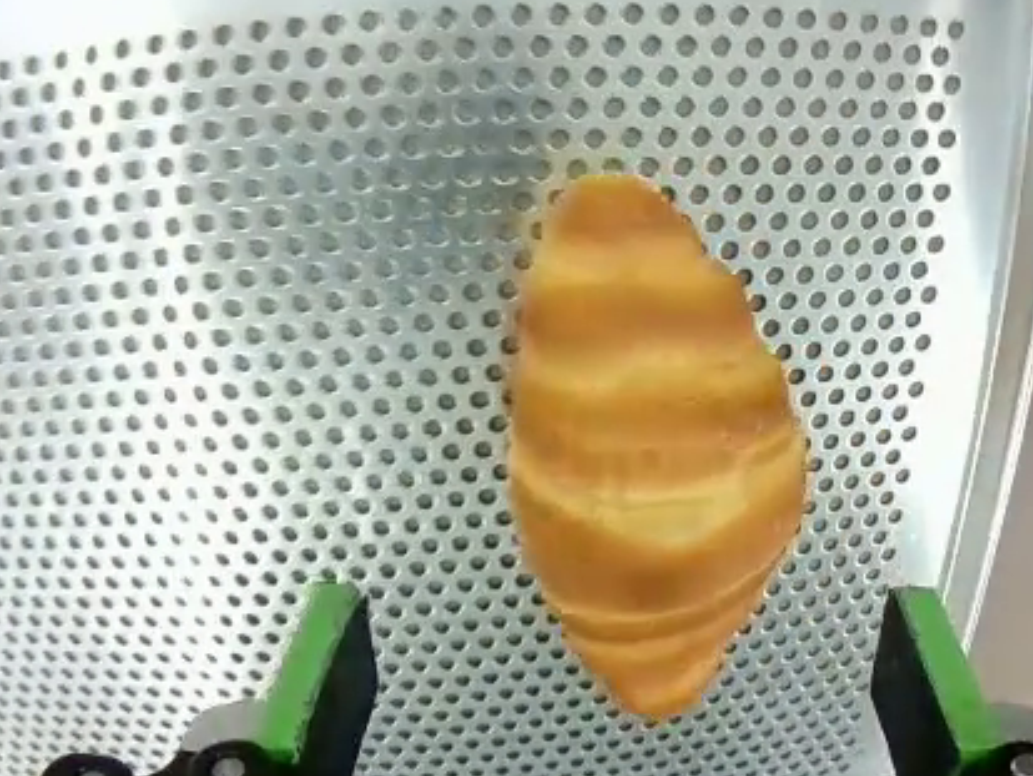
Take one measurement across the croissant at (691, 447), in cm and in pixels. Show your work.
Real span ≈ 6.6 cm
Edge pixels: (507, 447), (807, 447)
Span in the image = 807 - 507 = 300 px
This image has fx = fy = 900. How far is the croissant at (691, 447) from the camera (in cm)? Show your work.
Distance = focal length · real span / span in the image = 900 · 6.6 / 300 = 19.8 cm
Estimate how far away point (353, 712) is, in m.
0.121
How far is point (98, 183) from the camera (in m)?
0.182
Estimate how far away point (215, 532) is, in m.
0.219
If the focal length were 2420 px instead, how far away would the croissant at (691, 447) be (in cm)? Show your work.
Distance = focal length · real span / span in the image = 2420 · 6.6 / 300 = 53.2 cm
